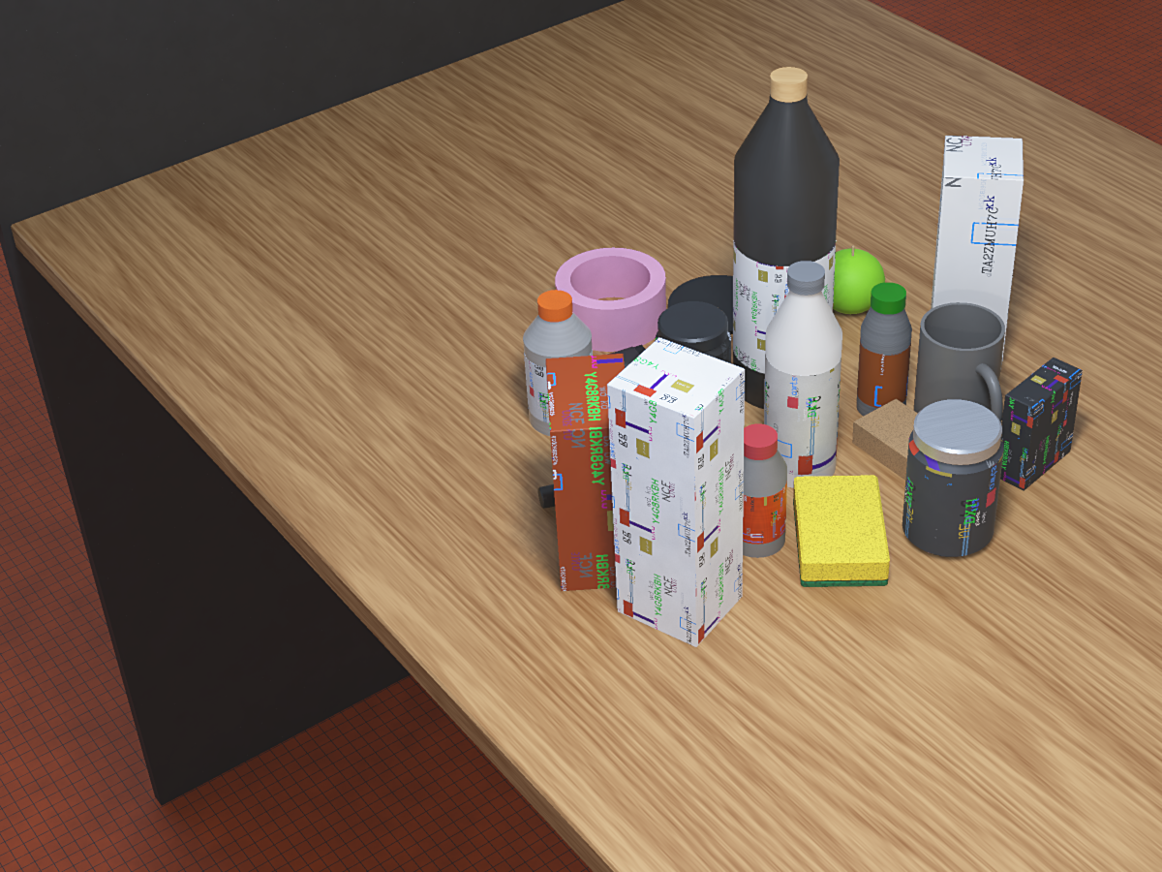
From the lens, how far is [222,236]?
197.2 centimetres

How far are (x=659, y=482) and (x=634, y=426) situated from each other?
48mm

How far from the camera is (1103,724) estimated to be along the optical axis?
139.2cm

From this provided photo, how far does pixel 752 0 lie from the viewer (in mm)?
2345

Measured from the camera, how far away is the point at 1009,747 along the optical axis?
1.38 metres

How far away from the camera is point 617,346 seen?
70.04 inches

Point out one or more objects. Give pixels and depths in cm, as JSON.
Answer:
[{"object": "sponge", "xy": [840, 531], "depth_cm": 152.8}, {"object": "box", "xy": [978, 222], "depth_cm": 164.0}]

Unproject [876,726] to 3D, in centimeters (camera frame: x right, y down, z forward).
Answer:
(21.9, 21.4, 140.1)

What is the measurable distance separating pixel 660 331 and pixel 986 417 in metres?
0.29

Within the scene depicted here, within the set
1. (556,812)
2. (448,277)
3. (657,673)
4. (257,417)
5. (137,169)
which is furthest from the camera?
(137,169)

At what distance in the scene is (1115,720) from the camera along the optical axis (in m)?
1.40

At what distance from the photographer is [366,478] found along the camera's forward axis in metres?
1.65

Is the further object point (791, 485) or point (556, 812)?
point (791, 485)

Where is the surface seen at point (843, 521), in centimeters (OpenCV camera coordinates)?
(21.3, 6.9, 153.7)

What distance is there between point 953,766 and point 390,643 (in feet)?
1.48

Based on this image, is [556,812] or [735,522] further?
[735,522]

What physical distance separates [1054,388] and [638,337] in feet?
1.32

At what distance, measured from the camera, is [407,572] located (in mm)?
1556
